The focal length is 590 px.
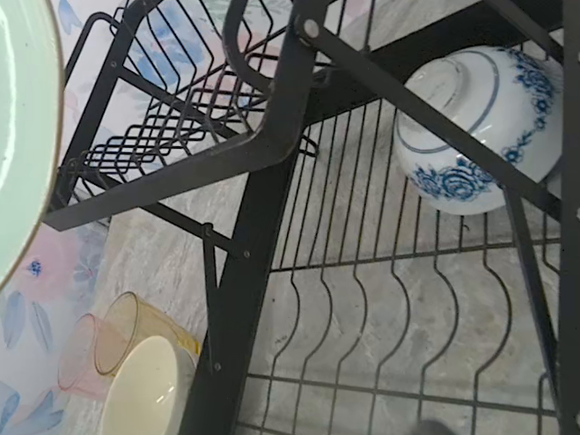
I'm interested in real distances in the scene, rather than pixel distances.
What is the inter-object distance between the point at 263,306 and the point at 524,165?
282 mm

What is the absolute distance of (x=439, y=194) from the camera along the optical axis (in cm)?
44.7

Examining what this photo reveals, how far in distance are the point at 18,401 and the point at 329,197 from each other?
1.950 ft

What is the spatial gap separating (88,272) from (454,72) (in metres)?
0.790

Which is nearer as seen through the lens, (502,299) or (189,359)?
(502,299)

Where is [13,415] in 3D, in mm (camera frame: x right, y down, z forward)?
(-413, 280, 867)

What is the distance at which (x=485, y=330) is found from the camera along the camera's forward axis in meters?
0.443

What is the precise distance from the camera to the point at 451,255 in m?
0.481

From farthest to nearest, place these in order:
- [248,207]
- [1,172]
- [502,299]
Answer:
[248,207]
[502,299]
[1,172]

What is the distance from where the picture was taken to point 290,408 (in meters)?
0.532

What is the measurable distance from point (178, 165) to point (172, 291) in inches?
19.29

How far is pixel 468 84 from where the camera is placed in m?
0.423

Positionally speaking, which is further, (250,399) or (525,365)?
(250,399)

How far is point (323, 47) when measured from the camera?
264 mm

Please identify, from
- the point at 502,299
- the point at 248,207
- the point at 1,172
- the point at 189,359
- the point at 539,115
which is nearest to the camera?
the point at 1,172

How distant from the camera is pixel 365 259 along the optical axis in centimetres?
52.8

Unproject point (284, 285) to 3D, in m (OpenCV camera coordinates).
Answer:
(-0.012, 0.058, 0.603)

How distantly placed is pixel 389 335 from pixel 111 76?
289 millimetres

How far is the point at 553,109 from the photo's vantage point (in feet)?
1.363

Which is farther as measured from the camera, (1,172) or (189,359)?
(189,359)

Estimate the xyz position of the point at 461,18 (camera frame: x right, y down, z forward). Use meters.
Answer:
(0.121, -0.141, 0.474)

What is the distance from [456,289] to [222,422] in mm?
212

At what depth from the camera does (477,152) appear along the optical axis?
33.7 cm
